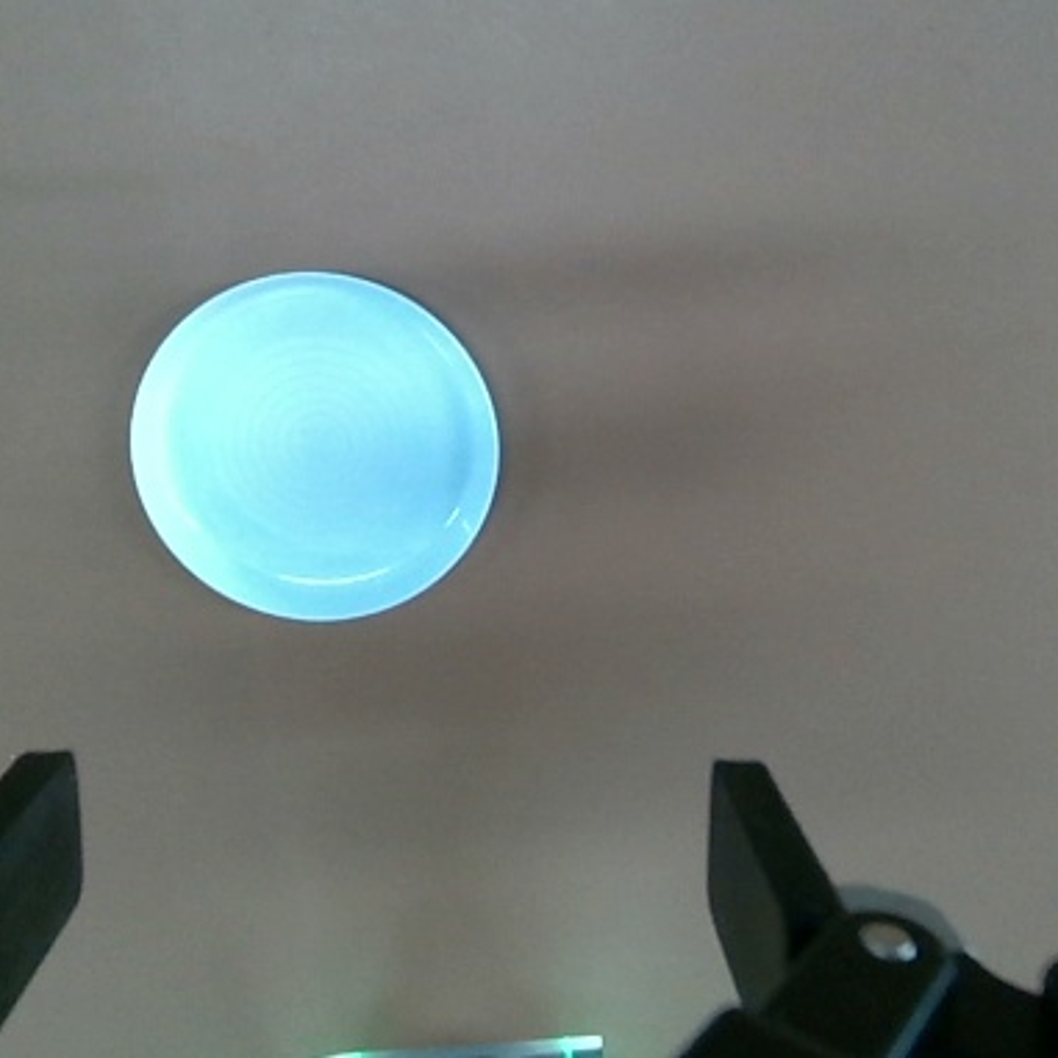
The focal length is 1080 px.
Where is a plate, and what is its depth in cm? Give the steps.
Position in the image: (312, 420)
Edge pixels: (131, 447), (498, 447)
Size in the image = 498 - 131 = 367 px
True size ≈ 18.8 cm
Distance from the camera = focal length * true size / size in the image = 1080 * 18.8 / 367 = 55.3 cm
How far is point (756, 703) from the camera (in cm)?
60.3
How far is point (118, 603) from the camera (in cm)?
58.3
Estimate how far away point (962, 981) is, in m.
0.10
